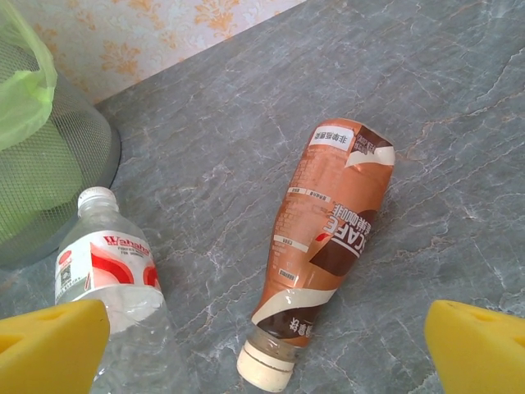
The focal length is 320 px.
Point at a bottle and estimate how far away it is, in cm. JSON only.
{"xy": [338, 186], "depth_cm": 18.5}
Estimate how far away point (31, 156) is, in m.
0.25
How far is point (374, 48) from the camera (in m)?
0.32
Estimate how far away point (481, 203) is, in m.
0.21
